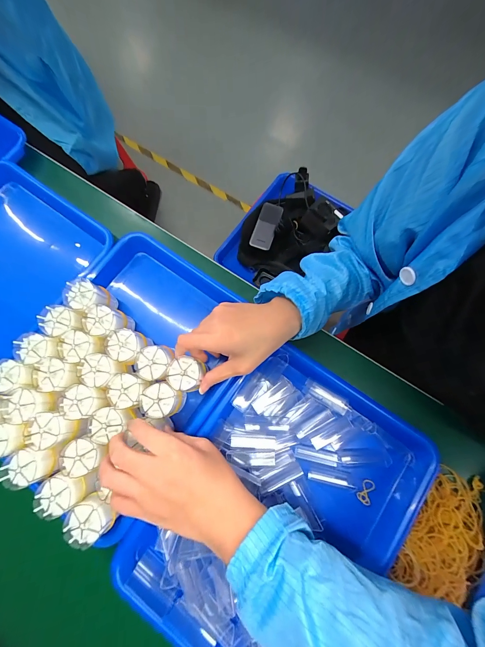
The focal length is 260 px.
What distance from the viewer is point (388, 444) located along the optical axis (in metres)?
0.322

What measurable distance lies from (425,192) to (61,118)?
93.5cm

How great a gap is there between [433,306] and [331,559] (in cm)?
24.3

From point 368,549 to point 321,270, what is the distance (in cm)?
33.8

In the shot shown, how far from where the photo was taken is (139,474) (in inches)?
8.75

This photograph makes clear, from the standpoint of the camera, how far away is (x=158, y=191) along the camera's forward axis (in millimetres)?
1250

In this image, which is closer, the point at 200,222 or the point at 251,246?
the point at 251,246

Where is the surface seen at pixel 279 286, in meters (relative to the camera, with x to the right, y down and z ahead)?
(0.044, -0.044, 0.315)

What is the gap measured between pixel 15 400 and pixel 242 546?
285mm

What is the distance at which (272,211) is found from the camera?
2.138ft

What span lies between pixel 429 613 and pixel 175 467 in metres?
0.215

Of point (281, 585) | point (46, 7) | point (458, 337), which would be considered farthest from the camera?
point (46, 7)

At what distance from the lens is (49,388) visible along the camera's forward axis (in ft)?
0.962

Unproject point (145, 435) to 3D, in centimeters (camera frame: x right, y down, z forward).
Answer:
(-8.9, 10.2, 23.9)

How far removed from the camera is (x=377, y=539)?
0.296 m

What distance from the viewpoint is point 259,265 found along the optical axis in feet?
2.119

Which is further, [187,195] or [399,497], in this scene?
[187,195]

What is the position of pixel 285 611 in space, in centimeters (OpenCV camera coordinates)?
(3.0, 20.5, 18.7)

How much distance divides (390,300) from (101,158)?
101.1 cm

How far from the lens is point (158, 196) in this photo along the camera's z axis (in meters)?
1.255

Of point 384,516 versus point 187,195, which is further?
point 187,195

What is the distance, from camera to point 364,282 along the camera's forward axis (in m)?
0.371

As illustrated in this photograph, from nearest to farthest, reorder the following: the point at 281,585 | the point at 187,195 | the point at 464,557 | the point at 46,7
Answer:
1. the point at 281,585
2. the point at 464,557
3. the point at 46,7
4. the point at 187,195
